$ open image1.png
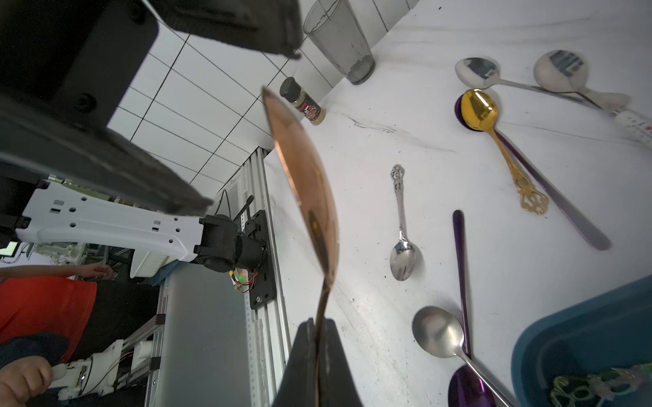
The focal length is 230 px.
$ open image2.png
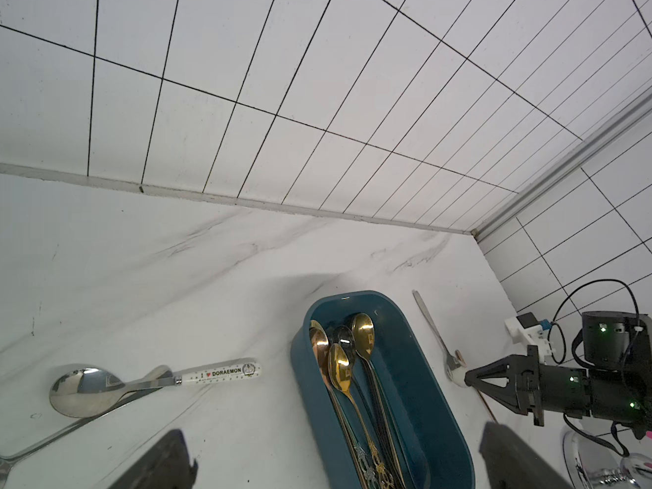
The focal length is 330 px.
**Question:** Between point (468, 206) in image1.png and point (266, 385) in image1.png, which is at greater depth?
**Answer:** Point (266, 385) in image1.png

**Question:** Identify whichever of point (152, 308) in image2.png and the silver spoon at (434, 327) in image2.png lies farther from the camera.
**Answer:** The silver spoon at (434, 327) in image2.png

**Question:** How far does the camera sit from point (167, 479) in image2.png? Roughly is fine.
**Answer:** 3 inches

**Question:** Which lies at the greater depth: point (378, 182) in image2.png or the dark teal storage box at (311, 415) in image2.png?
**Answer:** Point (378, 182) in image2.png

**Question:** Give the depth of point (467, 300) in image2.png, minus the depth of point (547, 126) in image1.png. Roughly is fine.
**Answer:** 17 inches

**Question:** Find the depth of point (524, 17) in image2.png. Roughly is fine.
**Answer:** 17 inches

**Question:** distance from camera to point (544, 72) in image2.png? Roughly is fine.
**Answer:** 20 inches

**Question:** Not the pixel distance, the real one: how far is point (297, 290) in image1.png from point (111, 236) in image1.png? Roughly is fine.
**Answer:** 11 inches

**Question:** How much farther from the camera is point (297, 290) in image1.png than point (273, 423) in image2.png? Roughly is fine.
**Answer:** 3 inches

